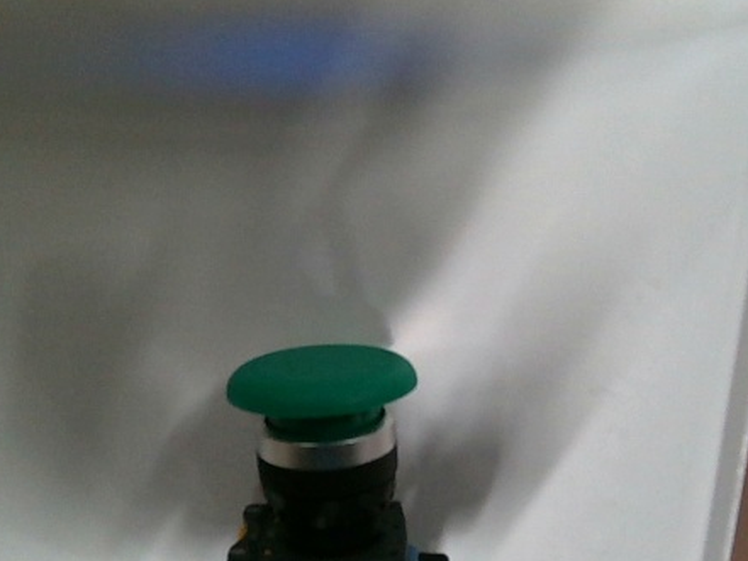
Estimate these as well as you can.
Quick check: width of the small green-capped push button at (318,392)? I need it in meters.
It's about 0.036 m across.
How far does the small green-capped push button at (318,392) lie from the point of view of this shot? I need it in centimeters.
Close to 12.6 cm.
